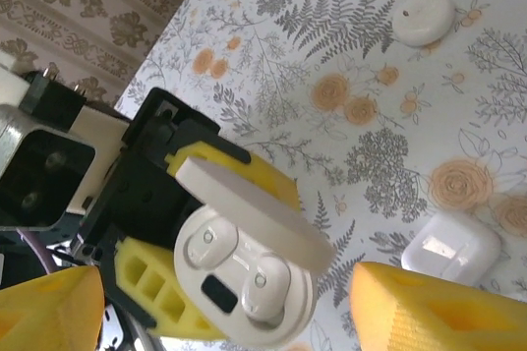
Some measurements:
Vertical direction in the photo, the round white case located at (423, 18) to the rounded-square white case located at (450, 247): down.
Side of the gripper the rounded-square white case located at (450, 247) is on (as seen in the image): right
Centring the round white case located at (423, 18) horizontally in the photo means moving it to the left.
